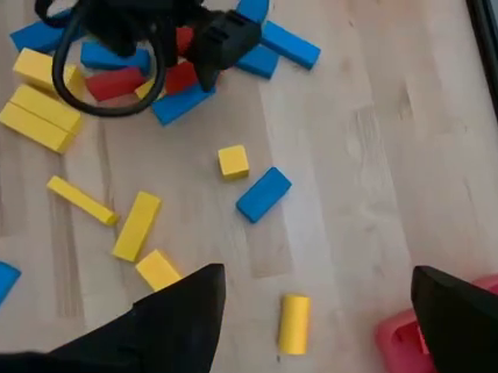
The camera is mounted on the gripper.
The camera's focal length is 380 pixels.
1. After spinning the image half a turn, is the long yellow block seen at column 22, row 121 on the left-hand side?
no
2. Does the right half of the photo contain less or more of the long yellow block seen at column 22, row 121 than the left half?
less
